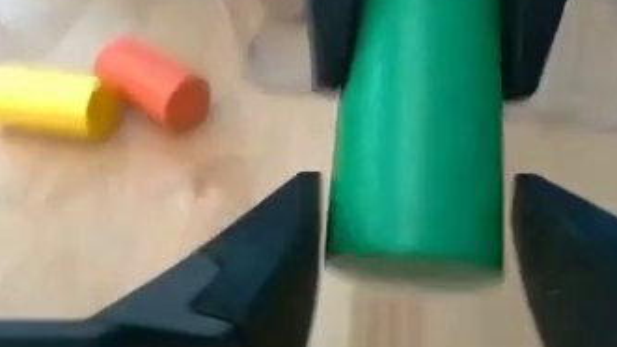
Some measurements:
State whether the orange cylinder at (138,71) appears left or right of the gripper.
left
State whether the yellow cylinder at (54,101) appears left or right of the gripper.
left
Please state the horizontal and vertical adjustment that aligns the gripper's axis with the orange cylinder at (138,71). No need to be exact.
12 cm left, 3 cm down
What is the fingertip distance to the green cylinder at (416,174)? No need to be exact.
2 cm
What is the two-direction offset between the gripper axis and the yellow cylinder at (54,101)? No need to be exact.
16 cm left, 4 cm down
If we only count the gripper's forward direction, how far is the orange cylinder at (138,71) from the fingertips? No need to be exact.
20 cm
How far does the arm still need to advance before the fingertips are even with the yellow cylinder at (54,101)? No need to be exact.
18 cm
